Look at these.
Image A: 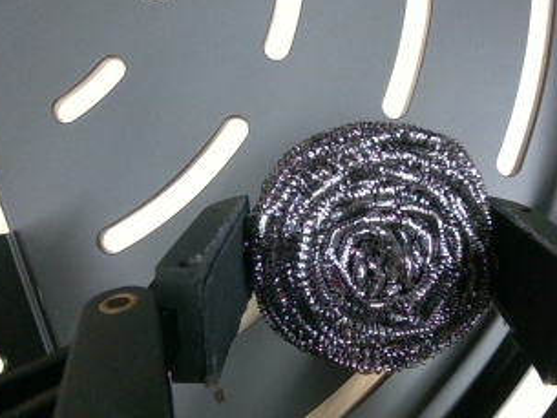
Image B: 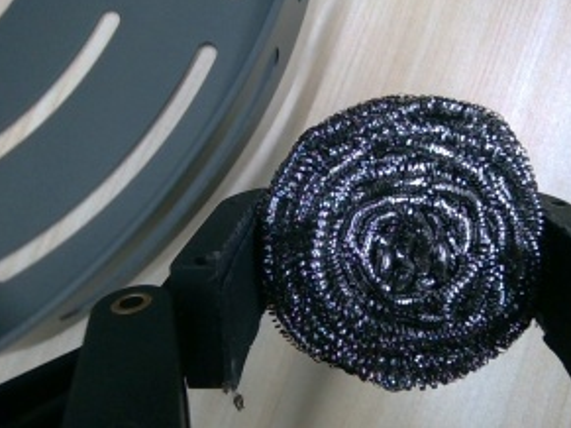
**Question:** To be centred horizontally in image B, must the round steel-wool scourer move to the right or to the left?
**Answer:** left

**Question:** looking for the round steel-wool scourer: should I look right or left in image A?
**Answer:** right

